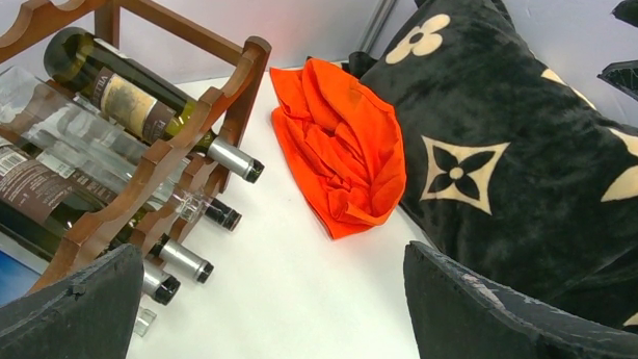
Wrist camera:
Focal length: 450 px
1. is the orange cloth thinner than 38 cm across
Yes.
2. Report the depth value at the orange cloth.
Roughly 79.2 cm.
